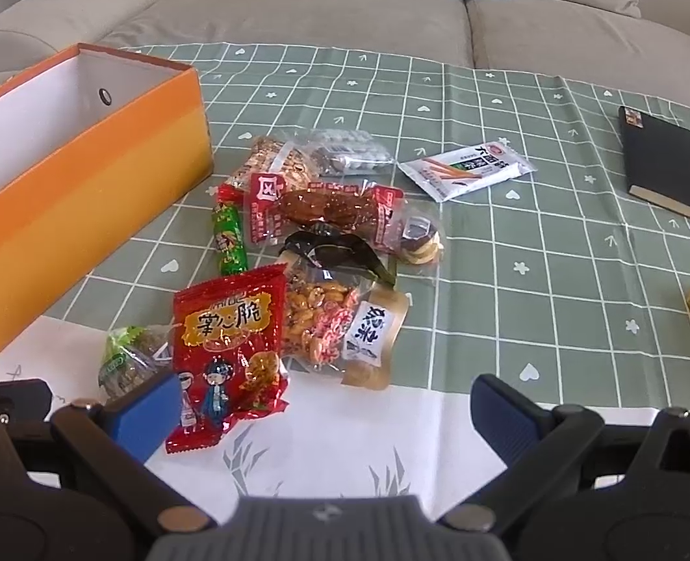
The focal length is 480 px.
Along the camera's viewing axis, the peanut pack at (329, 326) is 322 mm out.
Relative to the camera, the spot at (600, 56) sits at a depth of 699 mm.
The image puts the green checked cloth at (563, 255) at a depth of 399 mm.
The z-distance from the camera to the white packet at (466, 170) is 456 mm.
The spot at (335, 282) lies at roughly 349 mm from the camera.
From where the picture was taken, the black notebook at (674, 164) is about 485 mm away.
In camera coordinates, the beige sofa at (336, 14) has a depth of 765 mm.
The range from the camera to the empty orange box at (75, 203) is 335 mm.
